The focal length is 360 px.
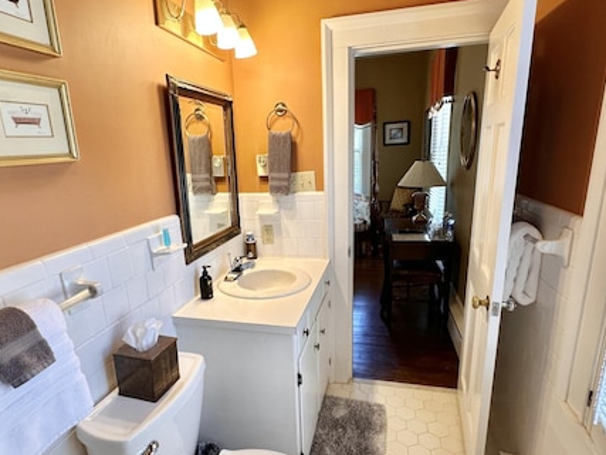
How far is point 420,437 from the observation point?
1.83m

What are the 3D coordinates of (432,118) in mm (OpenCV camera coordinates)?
(1532, -1287, 4470)

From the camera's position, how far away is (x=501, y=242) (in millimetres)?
1276

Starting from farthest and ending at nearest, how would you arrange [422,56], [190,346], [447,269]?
[422,56] → [447,269] → [190,346]

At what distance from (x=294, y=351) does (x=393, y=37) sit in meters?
1.54

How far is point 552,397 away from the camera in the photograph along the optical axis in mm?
1287

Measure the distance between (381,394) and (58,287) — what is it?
6.11ft

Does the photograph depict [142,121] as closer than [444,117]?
Yes

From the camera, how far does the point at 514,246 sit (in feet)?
4.72

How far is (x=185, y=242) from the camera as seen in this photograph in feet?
4.97

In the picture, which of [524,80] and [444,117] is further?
[444,117]

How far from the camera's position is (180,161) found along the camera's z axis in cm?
147

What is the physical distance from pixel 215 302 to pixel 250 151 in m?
0.91

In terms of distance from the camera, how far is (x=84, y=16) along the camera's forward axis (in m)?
1.04

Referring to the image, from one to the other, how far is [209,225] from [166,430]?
944 millimetres

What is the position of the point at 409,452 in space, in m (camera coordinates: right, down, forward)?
(0.52, 1.11, 1.74)

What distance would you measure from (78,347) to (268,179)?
4.21ft

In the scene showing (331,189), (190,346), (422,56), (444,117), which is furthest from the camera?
(422,56)

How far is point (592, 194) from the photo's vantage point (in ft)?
3.67

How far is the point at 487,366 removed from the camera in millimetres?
1398

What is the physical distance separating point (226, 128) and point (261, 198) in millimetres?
426

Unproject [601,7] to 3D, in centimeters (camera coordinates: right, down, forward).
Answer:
(90, -66, 117)

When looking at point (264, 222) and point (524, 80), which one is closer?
point (524, 80)
